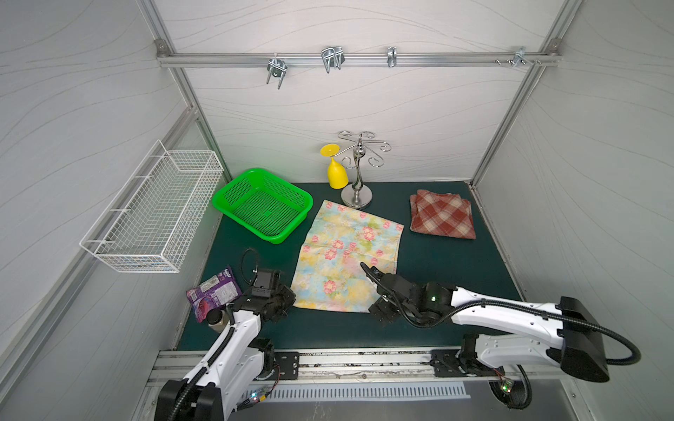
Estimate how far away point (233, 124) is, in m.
1.02
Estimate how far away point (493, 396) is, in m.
0.71
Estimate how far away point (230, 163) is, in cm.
117.2
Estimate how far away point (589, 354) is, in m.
0.40
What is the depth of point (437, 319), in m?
0.54
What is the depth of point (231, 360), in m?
0.48
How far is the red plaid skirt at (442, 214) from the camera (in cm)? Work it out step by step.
Edges: (410, 210), (473, 218)
Actual span ≈ 26.2 cm
Apparent span = √((473 − 410)² + (218 − 210)²) = 64 px
Focal length ≈ 260 px
Depth = focal length × actual span ÷ apparent span = 260 × 26.2 ÷ 64 = 106.4 cm
